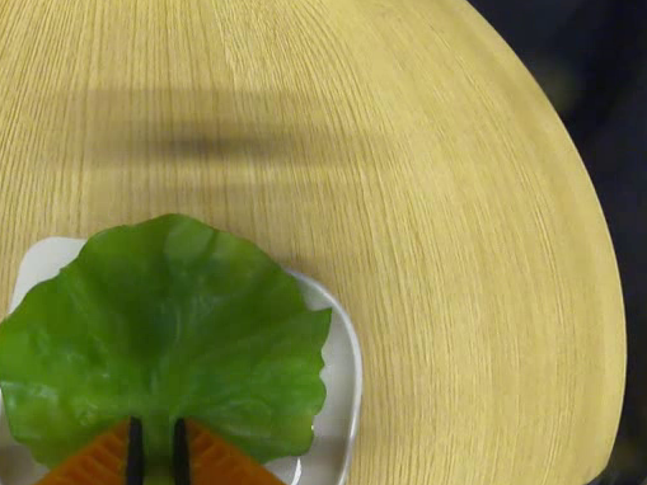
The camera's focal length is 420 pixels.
The camera sees the spot at pixel 27,83 at a depth of 6.7 inches.
The single pale wooden table seen at 123,116 appears at a camera distance of 7.1 inches.
Judging by eye, the spot at pixel 441,372 is 7.2 inches from the camera.
The single pale wooden table seen at 123,116 and the spot at pixel 57,132 sit about 1.4 inches from each other.
In the depth comparison of the spot at pixel 315,38 and the spot at pixel 57,132, the closer one is the spot at pixel 57,132.
The spot at pixel 348,165 has a depth from the camera of 8.2 inches.
The estimated depth of the spot at pixel 313,208 from the camera is 7.6 inches.
